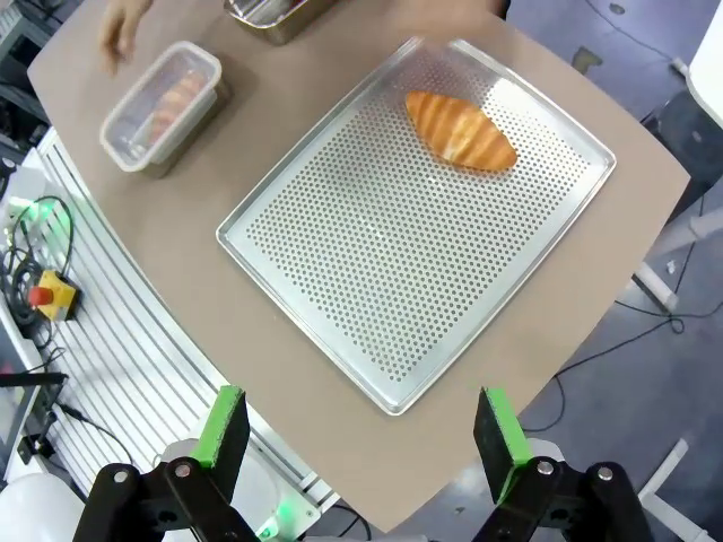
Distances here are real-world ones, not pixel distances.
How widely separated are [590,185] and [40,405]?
1040 mm

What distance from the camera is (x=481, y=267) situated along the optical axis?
1.436ft

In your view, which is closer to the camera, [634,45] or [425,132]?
[425,132]

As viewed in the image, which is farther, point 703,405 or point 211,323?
point 703,405

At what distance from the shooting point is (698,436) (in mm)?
1101

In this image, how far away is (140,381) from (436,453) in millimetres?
521

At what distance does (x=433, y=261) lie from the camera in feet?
1.467

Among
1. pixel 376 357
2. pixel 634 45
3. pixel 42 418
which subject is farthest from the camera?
pixel 634 45

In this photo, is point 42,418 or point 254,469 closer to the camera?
point 254,469

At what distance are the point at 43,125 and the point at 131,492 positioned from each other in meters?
2.332

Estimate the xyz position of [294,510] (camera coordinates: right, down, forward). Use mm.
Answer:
(-105, 355, 551)

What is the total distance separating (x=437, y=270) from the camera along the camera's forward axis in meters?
0.445

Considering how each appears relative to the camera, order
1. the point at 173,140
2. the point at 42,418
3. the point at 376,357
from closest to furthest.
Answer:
the point at 376,357 → the point at 173,140 → the point at 42,418

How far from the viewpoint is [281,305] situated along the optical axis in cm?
45.4

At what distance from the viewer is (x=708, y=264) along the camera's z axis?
118.0 cm

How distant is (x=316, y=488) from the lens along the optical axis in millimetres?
566

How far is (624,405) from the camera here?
1186 millimetres

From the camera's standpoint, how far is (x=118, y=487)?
0.254 feet

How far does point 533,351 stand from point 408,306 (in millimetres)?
148

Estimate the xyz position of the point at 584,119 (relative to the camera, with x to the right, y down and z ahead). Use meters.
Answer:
(0.282, -0.203, 0.442)

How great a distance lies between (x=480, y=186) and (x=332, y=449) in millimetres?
345

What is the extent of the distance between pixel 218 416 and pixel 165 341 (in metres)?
0.601

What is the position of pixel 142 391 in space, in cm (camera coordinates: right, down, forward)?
(-38.8, 19.9, 63.3)
